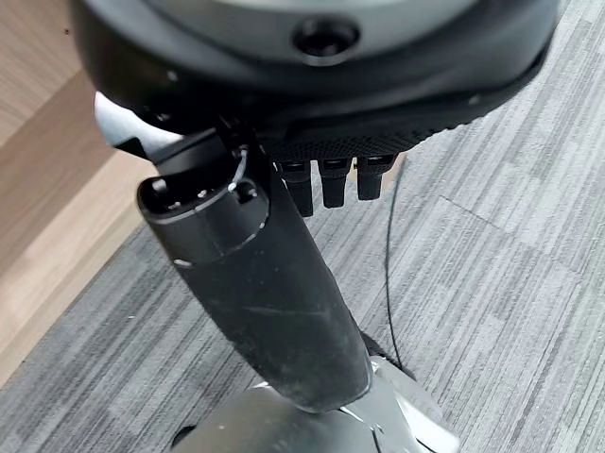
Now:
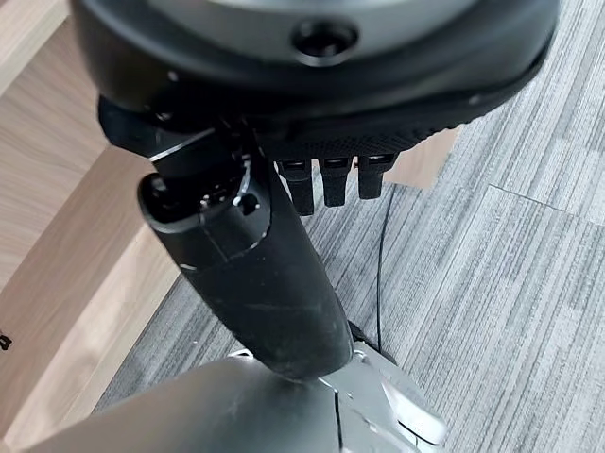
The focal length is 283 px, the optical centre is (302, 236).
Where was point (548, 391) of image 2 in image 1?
[466, 391]
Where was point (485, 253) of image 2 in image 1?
[427, 259]
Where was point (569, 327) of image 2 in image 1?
[491, 334]
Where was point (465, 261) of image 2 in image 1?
[409, 265]
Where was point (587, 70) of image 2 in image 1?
[543, 103]
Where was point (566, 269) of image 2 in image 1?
[496, 282]
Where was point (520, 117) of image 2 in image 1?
[477, 137]
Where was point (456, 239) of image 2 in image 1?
[404, 242]
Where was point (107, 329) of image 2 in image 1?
[32, 294]
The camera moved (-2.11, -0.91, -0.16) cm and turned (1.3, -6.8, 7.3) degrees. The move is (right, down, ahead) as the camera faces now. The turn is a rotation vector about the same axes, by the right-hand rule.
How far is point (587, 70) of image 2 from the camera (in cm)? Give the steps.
Match in image 1: (543, 103)
Lens distortion: too large to triangulate
Depth by eye ≈ 54.9 cm
